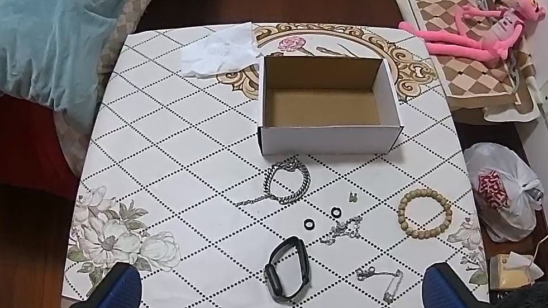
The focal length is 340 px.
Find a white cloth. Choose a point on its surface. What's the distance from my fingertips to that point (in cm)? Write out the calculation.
Where the fingertips would meet: at (278, 254), depth ≈ 13.1 cm
White cloth: at (222, 51), depth ≈ 53.5 cm
Forward = object depth − fingertip depth = 53.5 − 13.1 = 40.4 cm
Right of the fingertips ≈ -9.3 cm
Down from the fingertips ≈ -22.0 cm
Total distance = √(forward² + right² + down²) = √(40.4² + (-9.3)² + (-22.0)²) = 46.9 cm
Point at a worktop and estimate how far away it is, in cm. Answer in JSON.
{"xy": [143, 143], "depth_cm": 46.4}
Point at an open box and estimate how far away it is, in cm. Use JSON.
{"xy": [330, 143], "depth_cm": 43.3}
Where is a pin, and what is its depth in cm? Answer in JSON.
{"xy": [366, 274], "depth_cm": 38.4}
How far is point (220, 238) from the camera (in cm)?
40.5
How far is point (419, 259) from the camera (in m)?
0.392
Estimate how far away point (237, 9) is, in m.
1.263
